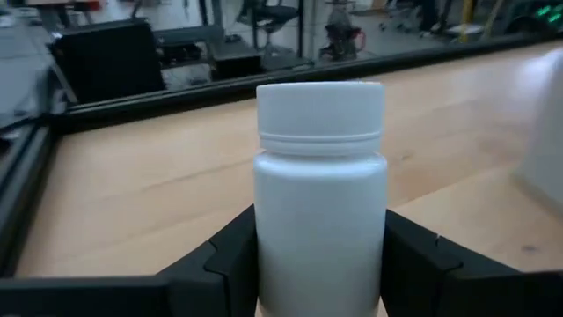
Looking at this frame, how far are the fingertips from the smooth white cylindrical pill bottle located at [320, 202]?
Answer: 37 mm
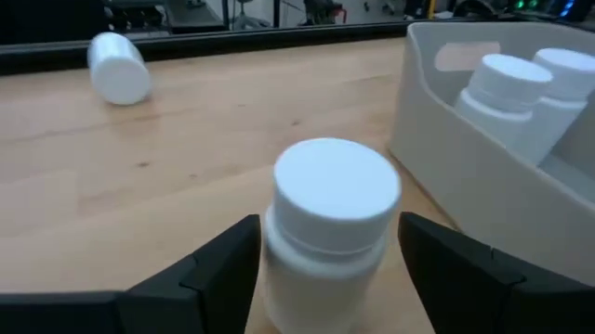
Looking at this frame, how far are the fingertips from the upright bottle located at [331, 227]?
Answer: 35 mm
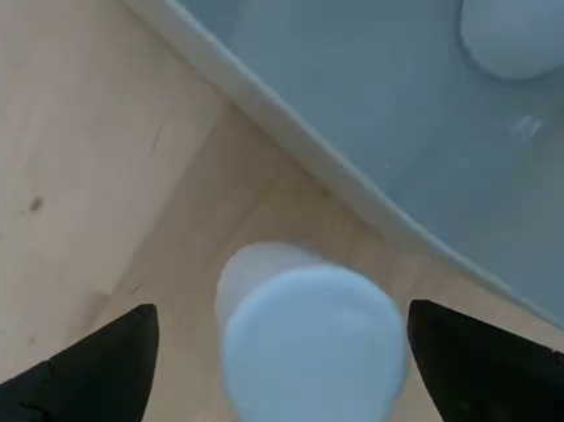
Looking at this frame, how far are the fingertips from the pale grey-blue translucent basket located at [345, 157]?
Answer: 66 mm
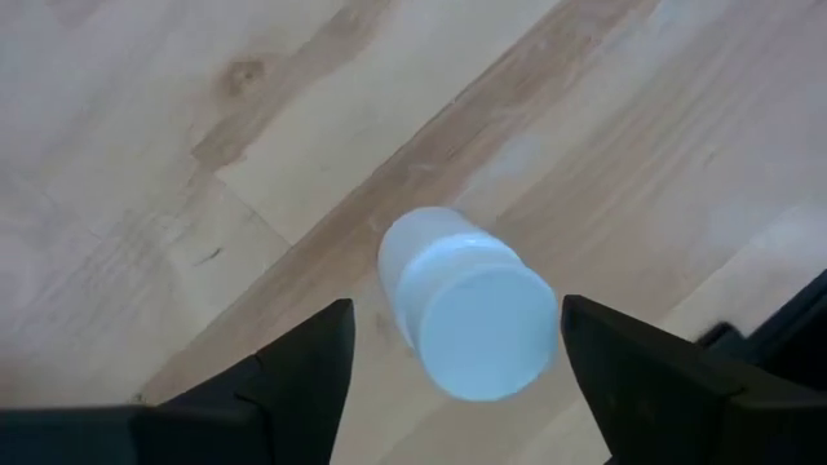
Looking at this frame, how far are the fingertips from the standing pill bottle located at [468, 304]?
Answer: 13 mm
